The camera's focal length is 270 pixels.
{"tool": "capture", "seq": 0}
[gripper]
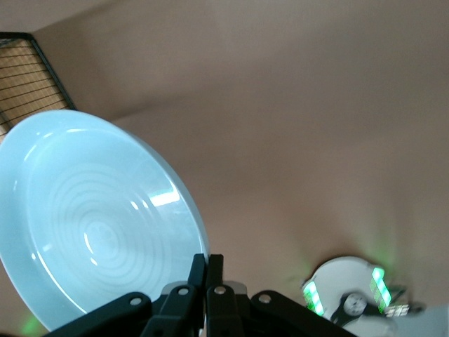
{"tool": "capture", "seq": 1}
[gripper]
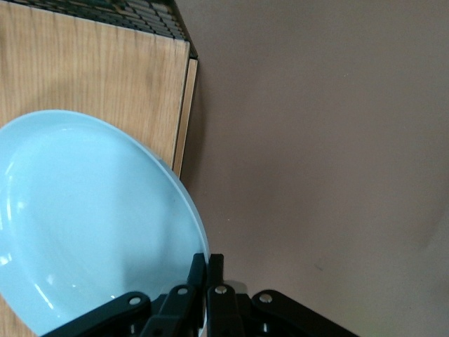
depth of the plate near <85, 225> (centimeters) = 17.7
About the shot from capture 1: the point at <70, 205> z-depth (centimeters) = 17.5
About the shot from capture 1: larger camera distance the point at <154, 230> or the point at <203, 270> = point at <154, 230>
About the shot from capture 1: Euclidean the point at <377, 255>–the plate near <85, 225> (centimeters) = 44.4
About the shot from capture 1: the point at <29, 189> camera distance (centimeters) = 17.6
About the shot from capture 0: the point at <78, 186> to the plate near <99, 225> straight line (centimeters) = 2.9
